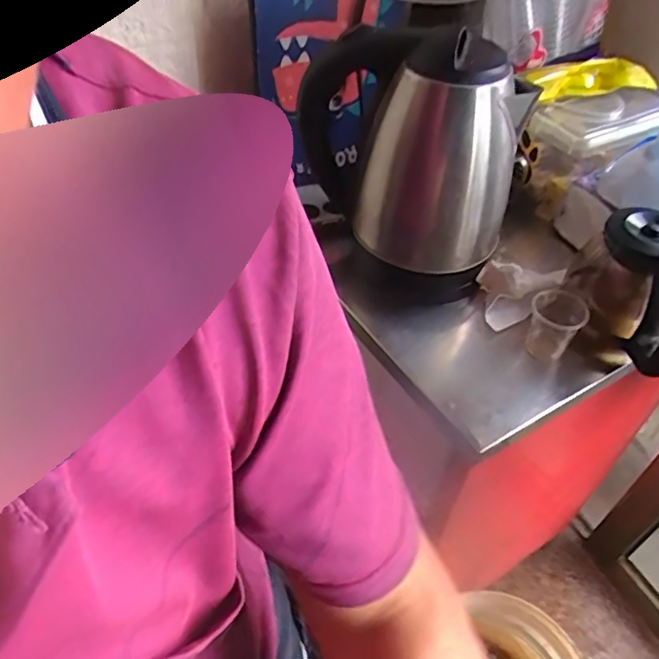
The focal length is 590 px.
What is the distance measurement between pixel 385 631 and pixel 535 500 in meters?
0.791

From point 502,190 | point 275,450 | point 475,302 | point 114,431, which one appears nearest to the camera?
point 114,431

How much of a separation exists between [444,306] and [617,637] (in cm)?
81.9

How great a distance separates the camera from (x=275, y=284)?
234mm

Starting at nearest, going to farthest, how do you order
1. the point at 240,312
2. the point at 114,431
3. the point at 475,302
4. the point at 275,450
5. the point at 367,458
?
the point at 114,431 < the point at 240,312 < the point at 275,450 < the point at 367,458 < the point at 475,302

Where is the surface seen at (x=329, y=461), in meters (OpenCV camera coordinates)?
(0.000, 0.061, 0.273)

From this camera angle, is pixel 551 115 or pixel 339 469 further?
pixel 551 115

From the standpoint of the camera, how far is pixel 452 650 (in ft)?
0.977

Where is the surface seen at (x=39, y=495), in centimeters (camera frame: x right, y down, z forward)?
(-8.5, 4.8, 17.2)

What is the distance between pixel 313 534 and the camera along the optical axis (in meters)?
0.275

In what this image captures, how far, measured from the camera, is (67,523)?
17.1 cm

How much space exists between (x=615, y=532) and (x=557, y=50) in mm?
823

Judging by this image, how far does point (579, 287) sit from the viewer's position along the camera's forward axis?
0.622m

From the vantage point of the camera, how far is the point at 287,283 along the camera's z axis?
0.234 metres

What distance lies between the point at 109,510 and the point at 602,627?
113.9 centimetres

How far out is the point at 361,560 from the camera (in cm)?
28.4

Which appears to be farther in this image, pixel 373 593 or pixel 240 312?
pixel 373 593

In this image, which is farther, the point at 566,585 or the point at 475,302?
the point at 566,585

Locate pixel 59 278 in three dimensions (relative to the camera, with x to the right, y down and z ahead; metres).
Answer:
(-0.072, -0.013, 0.157)

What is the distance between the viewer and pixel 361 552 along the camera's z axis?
284 mm

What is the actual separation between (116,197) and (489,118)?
469 mm

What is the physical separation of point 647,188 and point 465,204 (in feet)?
0.701

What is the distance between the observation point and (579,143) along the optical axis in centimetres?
67.1
